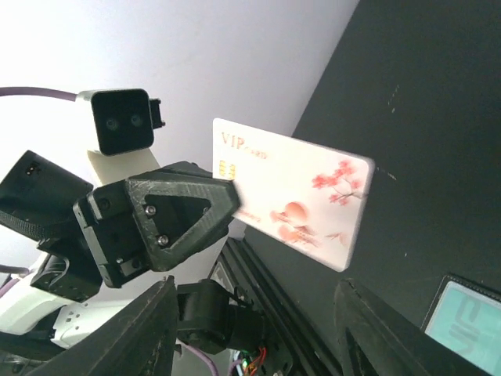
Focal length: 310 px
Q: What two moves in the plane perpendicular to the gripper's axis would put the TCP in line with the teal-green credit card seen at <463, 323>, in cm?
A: It's 17.4 cm right and 13.7 cm down in the gripper's frame.
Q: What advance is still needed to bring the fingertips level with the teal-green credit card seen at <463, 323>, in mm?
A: Approximately 108 mm.
